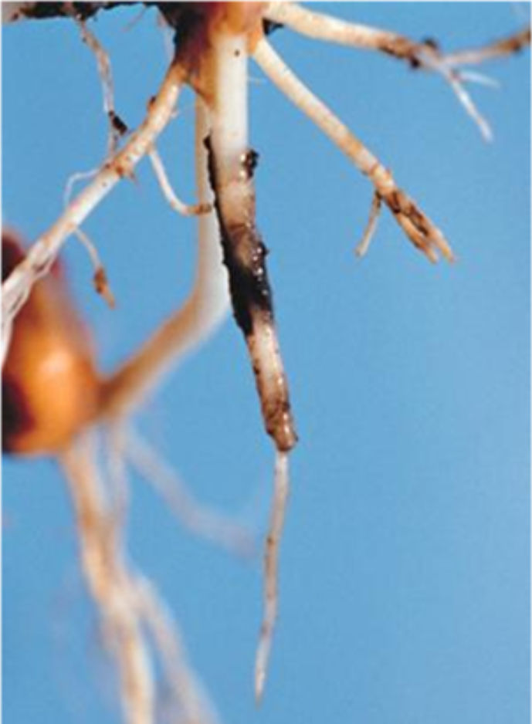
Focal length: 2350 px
how long the pale root segment at 247,257 in real life about 33 mm
the pale root segment at 247,257 how wide about 2 mm
the depth at the pale root segment at 247,257? about 112 mm
